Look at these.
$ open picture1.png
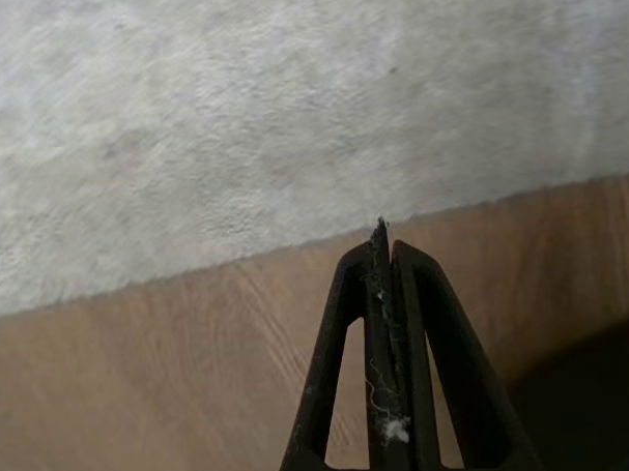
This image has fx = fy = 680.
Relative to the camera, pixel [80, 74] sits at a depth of 414 millimeters.
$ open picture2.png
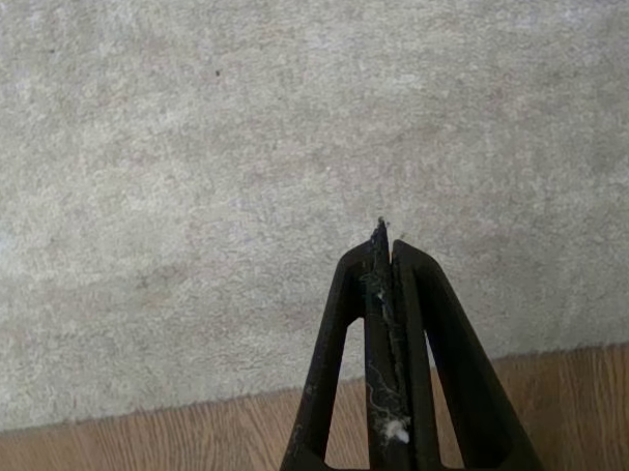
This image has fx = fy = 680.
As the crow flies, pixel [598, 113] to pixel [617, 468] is 296 millimeters.
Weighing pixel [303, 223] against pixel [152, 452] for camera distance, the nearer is pixel [303, 223].
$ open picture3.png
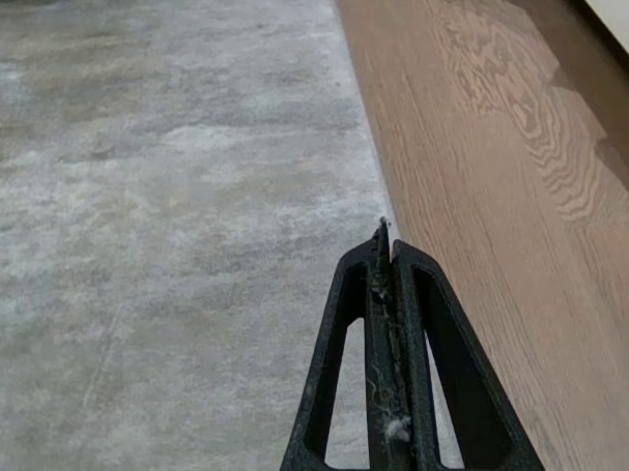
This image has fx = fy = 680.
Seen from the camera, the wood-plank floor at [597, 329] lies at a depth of 909 millimeters.
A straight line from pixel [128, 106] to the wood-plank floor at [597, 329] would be 943 millimeters long.
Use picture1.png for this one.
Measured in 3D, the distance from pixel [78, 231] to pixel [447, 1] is 290 millimeters.
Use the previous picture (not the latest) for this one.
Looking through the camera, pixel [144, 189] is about 458 millimeters away.
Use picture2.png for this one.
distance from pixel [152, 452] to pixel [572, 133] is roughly 405 millimeters
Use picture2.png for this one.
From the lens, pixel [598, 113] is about 429 millimeters away.
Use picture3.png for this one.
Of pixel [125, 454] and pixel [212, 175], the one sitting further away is pixel [212, 175].
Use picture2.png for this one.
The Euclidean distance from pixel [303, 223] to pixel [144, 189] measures 109 millimeters.
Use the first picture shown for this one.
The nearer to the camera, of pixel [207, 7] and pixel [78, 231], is pixel [207, 7].
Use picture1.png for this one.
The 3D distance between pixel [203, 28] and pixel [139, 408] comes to 359 millimeters.
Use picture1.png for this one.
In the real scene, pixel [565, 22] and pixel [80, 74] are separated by 288 millimeters, point to point.
